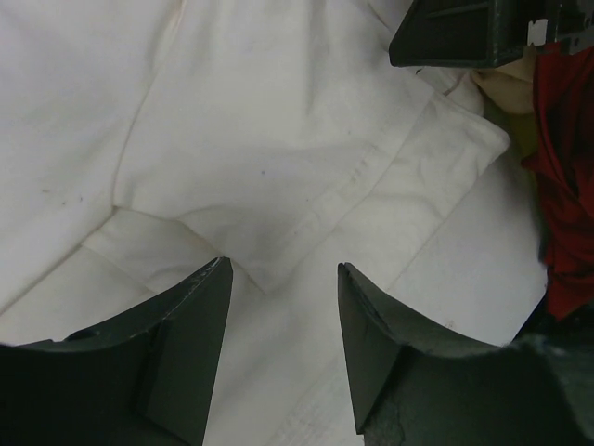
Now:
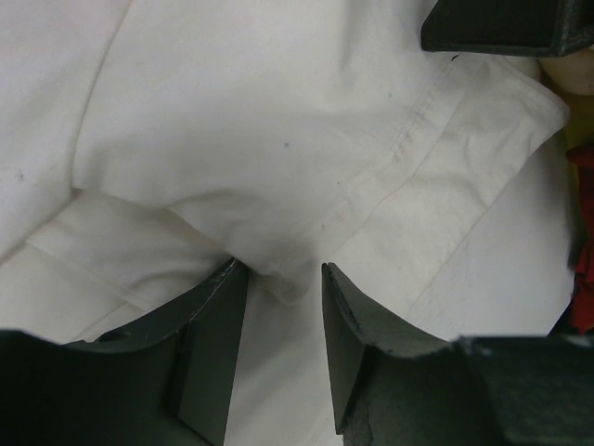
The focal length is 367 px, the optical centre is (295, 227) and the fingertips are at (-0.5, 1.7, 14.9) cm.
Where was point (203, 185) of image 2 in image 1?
[203, 202]
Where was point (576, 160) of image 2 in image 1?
[532, 167]
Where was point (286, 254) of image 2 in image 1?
[267, 254]
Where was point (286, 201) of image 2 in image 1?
[264, 213]
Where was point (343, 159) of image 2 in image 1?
[310, 181]
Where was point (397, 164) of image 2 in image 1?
[354, 185]
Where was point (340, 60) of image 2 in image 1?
[305, 109]
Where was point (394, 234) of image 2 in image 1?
[359, 240]
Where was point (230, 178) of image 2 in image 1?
[222, 197]
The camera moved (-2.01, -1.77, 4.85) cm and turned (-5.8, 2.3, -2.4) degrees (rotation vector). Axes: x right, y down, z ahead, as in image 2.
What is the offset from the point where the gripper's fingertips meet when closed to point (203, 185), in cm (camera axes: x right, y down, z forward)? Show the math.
Same point in image 1: (203, 202)
Lens distortion: small
Without the rotation = (203, 202) rotated by (5.8, -2.3, 2.4) degrees = (188, 160)
Shift in y = 160 - 185 = -25 px
Pixels from centre = 160 - 227 = -67 px
Depth = (focal length × move down - pixels from centre × move ahead) / shift = (367 × (-1.77) - (-67) × 4.85) / (-25) = (-649.59 - (-324.95)) / (-25) = -324.64 / (-25) = 13.0 cm
Right of the camera = (x - centre x) × depth / focal length = (203 - 295) × 13.0 / 367 = -3.3 cm
Down from the camera = (y - centre y) × depth / focal length = (185 - 227) × 13.0 / 367 = -1.5 cm
From the fingertips = (right, down, depth) - fingertips = (-3.3, -1.5, 13.0) - (-0.5, 1.7, 14.9) = (-2.8, -3.2, -1.9) cm
If I closed now, would that point be between the fingertips? no
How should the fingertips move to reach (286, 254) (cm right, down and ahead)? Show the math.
Same point in image 1: (267, 254)
Lens distortion: small
Without the rotation = (267, 254) rotated by (5.8, -2.3, 2.4) degrees = (252, 215)
Shift in y = 215 - 254 = -39 px
Pixels from centre = 215 - 227 = -12 px
Depth = (focal length × move down - pixels from centre × move ahead) / shift = (367 × (-1.77) - (-12) × 4.85) / (-39) = (-649.59 - (-58.2)) / (-39) = -591.39 / (-39) = 15.2 cm
Right of the camera = (x - centre x) × depth / focal length = (286 - 295) × 15.2 / 367 = -0.4 cm
Down from the camera = (y - centre y) × depth / focal length = (254 - 227) × 15.2 / 367 = 1.1 cm
From the fingertips = (right, down, depth) - fingertips = (-0.4, 1.1, 15.2) - (-0.5, 1.7, 14.9) = (0.1, -0.6, 0.3) cm
If I closed now, would that point be between the fingertips? maybe
